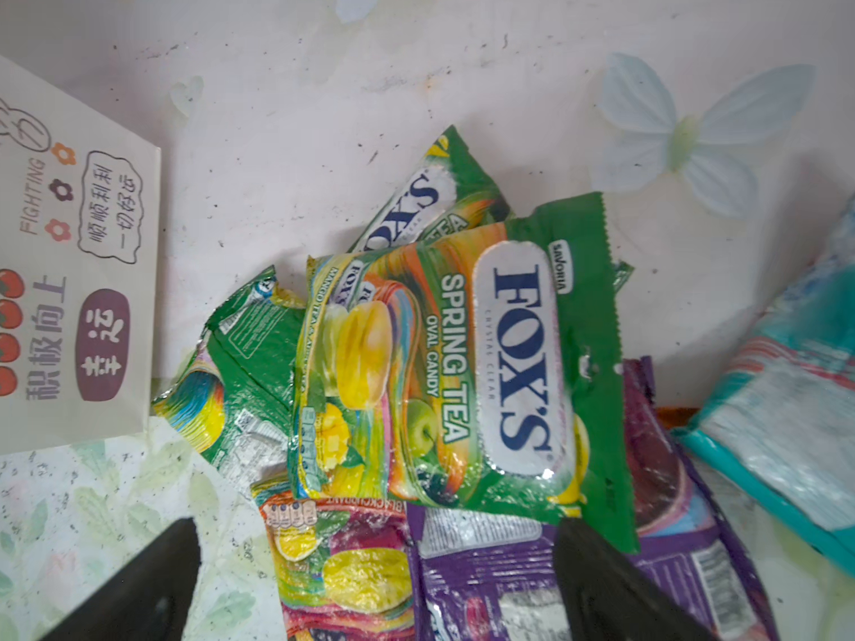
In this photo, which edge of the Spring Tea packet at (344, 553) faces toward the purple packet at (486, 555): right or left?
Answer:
right
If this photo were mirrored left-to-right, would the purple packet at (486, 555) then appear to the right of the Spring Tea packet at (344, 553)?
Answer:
no
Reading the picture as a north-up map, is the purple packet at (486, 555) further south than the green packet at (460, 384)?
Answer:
yes
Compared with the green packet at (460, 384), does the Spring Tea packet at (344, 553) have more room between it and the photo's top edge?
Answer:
yes
